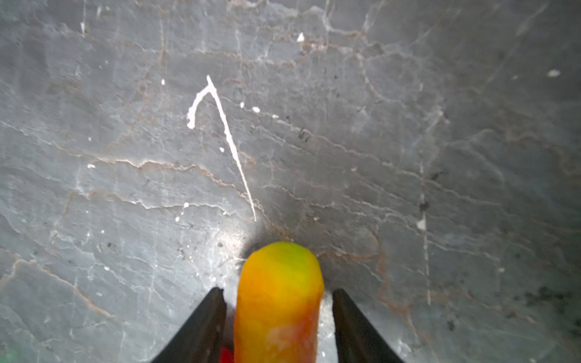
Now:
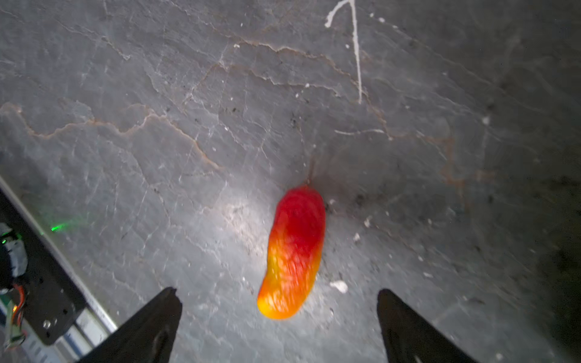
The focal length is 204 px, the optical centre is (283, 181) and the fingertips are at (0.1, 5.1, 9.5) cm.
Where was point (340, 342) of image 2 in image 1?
out of view
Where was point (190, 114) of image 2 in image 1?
[61, 255]
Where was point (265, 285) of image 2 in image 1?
out of view
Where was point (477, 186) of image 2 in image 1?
[429, 310]
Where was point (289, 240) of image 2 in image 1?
out of view
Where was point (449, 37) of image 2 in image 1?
[348, 120]
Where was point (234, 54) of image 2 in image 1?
[91, 177]
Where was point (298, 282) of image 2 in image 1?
out of view
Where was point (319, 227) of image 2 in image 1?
out of view
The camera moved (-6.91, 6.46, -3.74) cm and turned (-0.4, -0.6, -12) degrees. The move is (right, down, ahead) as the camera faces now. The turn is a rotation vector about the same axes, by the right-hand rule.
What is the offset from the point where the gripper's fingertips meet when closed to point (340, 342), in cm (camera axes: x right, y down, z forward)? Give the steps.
Same point in image 1: out of view, so can't triangulate
Estimated depth ≈ 16.1 cm
Right of the camera ≈ 4.5 cm
Down from the camera ≈ 11.9 cm
Offset = (right, down, depth) - fingertips = (4.5, 11.9, 16.1) - (0.1, 5.1, 9.5) = (4.4, 6.8, 6.6) cm
Between the fingers? no
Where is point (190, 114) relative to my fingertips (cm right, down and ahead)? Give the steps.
Same point in image 1: (61, 255)
Lens distortion: small
Without the rotation = (61, 255) rotated by (0.4, 0.6, 12) degrees = (56, 206)
Disparity in x = 56 - 190 = -134 px
Pixels from centre = 56 - 283 = -227 px
Depth = (focal length · move right - pixels from centre · move ahead) / disparity = (204 · (-6.91) - (-227) · (-3.74)) / (-134) = (-1409.64 - 848.98) / (-134) = -2258.62 / (-134) = 16.9 cm
Right of the camera ≈ -7.7 cm
Down from the camera ≈ -5.2 cm
Offset = (right, down, depth) - fingertips = (-7.7, -5.2, 16.9) - (0.1, 5.1, 9.5) = (-7.8, -10.3, 7.4) cm
Between the fingers? no
